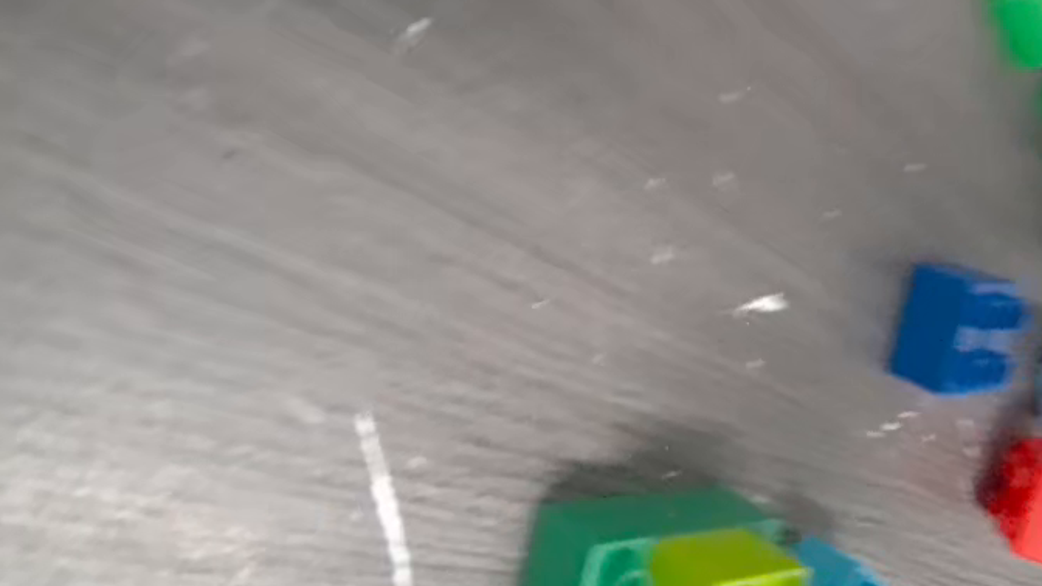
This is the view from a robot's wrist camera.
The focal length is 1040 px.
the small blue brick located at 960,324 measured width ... 3.5 centimeters.
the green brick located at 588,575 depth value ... 20.5 centimeters.
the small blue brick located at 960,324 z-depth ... 28.6 centimeters.
